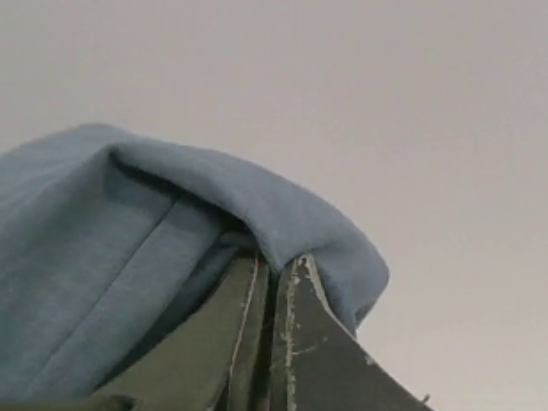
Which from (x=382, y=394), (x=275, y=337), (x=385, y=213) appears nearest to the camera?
(x=382, y=394)

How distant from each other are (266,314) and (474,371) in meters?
0.566

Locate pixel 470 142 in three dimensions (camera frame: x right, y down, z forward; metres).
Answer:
(0.135, -0.043, 0.464)

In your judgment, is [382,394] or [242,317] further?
[242,317]

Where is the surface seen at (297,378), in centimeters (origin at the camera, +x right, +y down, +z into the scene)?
(0.3, 2.0, 8.3)

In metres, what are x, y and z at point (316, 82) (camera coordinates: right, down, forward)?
(0.027, -0.079, 0.438)

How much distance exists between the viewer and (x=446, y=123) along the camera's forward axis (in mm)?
455

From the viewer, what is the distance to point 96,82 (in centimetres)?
44.4

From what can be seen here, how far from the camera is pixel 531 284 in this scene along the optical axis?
21.75 inches

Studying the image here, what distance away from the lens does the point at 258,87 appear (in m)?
0.442

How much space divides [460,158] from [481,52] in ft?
0.271

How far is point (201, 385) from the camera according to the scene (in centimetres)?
8.1

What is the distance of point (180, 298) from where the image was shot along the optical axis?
0.446 feet

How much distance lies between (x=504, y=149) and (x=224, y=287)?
390 mm

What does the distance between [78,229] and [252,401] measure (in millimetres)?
65

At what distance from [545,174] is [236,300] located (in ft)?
1.378

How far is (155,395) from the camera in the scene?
78 millimetres

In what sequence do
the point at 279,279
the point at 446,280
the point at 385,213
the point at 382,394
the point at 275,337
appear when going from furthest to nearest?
the point at 446,280 > the point at 385,213 > the point at 279,279 > the point at 275,337 > the point at 382,394

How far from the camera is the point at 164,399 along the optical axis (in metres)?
0.076

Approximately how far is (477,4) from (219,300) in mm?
343

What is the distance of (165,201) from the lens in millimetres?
136

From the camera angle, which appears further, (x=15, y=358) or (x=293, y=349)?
(x=15, y=358)

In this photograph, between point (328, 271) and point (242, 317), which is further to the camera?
point (328, 271)
